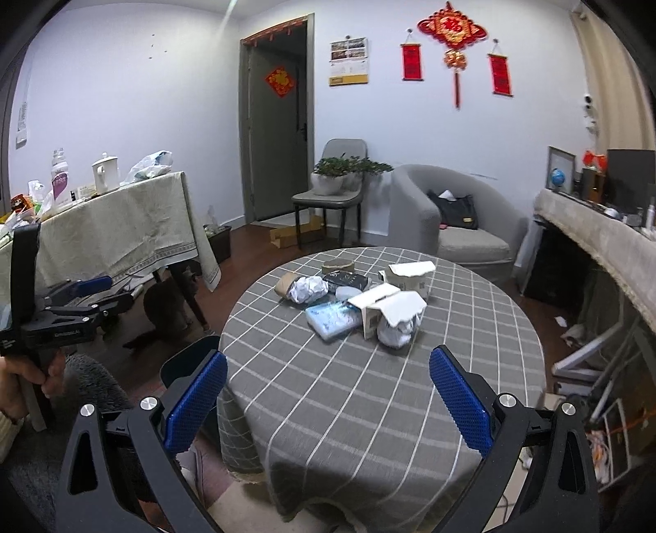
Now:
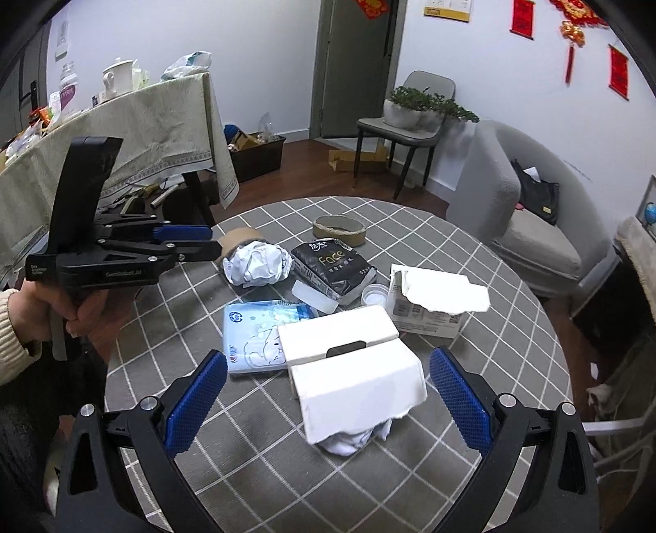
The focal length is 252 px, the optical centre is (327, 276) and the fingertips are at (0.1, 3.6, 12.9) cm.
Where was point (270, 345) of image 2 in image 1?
[341, 317]
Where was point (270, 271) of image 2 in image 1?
[321, 287]
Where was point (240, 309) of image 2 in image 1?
[313, 309]
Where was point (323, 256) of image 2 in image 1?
[341, 278]
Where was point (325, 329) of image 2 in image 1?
[368, 295]
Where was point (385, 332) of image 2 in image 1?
[395, 290]
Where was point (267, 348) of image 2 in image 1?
[341, 319]
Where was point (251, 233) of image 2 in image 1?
[295, 275]
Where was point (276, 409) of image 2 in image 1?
[359, 348]
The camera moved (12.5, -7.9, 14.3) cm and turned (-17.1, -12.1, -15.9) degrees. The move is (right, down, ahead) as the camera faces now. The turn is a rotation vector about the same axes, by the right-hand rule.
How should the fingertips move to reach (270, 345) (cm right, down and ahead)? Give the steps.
Same point in image 1: (341, 317)
Lens distortion: small
Corrected for the turn = (341, 317) rotated by (17.1, 12.1, 15.9) degrees = (394, 252)
Disparity in x = 394 - 270 = 124 px
Pixels from centre = 394 - 327 = 67 px
Depth = (focal length × move right - pixels from centre × move ahead) / disparity = (252 × 12.5 - 67 × 14.3) / 124 = (3150 - 958.1) / 124 = 2191.9 / 124 = 17.7 cm
Right of the camera ≈ -4.2 cm
Down from the camera ≈ 5.0 cm
From the fingertips = (right, down, depth) - fingertips = (-4.2, 5.0, 17.7) - (0.1, 3.6, 12.9) = (-4.3, 1.4, 4.8) cm
Between the fingers? no
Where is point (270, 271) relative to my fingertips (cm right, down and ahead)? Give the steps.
Same point in image 1: (321, 287)
Lens distortion: small
Corrected for the turn = (321, 287) rotated by (17.1, 12.1, 15.9) degrees = (383, 216)
Disparity in x = 383 - 270 = 113 px
Pixels from centre = 383 - 327 = 56 px
Depth = (focal length × move right - pixels from centre × move ahead) / disparity = (252 × 12.5 - 56 × 14.3) / 113 = (3150 - 800.8) / 113 = 2349.2 / 113 = 20.8 cm
Right of the camera = (x - centre x) × depth / focal length = (270 - 327) × 20.8 / 252 = -4.7 cm
Down from the camera = (y - centre y) × depth / focal length = (271 - 276) × 20.8 / 252 = -0.4 cm
From the fingertips = (right, down, depth) - fingertips = (-4.7, -0.4, 20.8) - (0.1, 3.6, 12.9) = (-4.8, -4.0, 7.9) cm
Between the fingers? no
